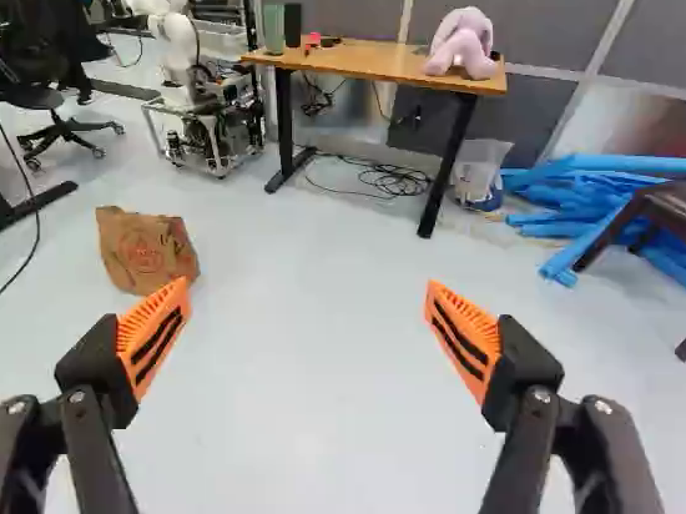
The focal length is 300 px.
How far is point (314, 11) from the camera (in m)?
1.643
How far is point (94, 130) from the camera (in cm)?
221.2
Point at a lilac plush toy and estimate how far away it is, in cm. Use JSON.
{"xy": [463, 36], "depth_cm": 103.2}
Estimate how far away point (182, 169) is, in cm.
193.5
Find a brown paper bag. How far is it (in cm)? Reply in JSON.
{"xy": [147, 248], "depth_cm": 112.3}
